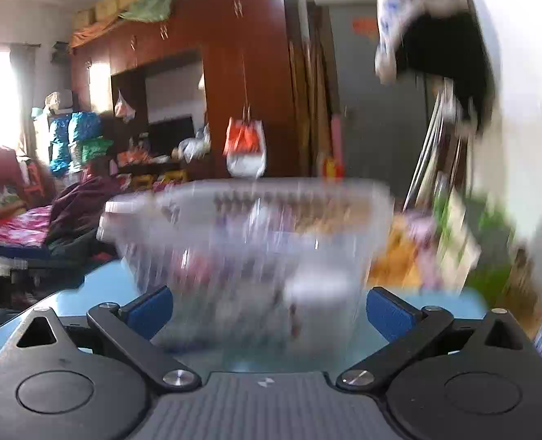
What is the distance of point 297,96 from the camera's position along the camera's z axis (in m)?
2.26

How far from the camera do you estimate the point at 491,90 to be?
86.0 centimetres

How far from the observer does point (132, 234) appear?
255mm

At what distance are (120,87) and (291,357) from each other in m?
3.39

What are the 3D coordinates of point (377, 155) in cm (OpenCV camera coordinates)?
(89.9, -54.4, 243.6)

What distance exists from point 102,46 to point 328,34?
7.805ft

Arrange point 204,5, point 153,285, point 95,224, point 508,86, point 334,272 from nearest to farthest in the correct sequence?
point 334,272, point 153,285, point 508,86, point 95,224, point 204,5

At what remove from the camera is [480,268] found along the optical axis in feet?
1.74

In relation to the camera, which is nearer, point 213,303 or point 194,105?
point 213,303

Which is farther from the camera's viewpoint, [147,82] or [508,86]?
[147,82]

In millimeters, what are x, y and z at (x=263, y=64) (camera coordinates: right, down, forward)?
(-63, -1229, 2195)

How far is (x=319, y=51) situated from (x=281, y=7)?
572 millimetres

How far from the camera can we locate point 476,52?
0.85 meters

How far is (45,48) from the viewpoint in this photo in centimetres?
259.2

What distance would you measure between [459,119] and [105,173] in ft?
9.88

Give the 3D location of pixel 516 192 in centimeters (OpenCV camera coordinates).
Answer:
(81.0, -8.8, 76.4)

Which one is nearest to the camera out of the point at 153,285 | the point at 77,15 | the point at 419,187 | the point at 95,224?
the point at 153,285

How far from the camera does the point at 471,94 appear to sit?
0.91 metres

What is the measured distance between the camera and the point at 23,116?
99.77 inches

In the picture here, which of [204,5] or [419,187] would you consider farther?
[204,5]

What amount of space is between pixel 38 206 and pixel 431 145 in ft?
11.78

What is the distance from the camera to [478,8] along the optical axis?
77.2cm

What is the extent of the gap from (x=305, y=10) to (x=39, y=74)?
319.9 centimetres
